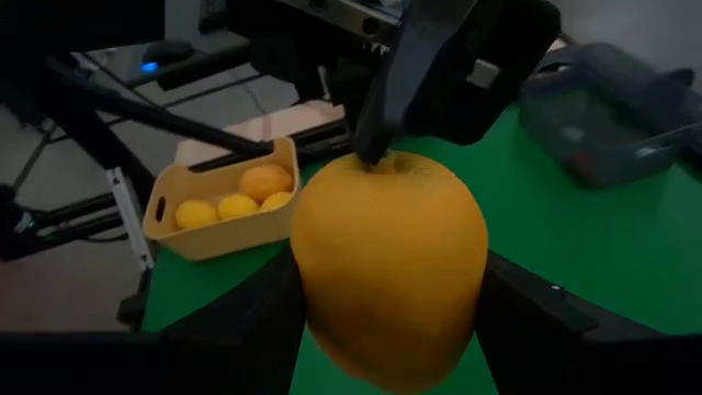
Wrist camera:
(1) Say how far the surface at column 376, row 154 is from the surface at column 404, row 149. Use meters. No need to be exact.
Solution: approx 0.49 m
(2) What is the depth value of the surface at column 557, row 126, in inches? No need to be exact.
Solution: Roughly 18 in.
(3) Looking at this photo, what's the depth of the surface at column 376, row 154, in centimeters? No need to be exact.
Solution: The surface at column 376, row 154 sits about 8 cm away.
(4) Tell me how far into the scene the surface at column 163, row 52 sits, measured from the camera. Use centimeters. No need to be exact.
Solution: Approximately 82 cm.
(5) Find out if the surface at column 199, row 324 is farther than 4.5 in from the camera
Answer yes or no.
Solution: No.
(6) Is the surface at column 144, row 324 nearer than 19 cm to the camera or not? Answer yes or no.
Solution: No.
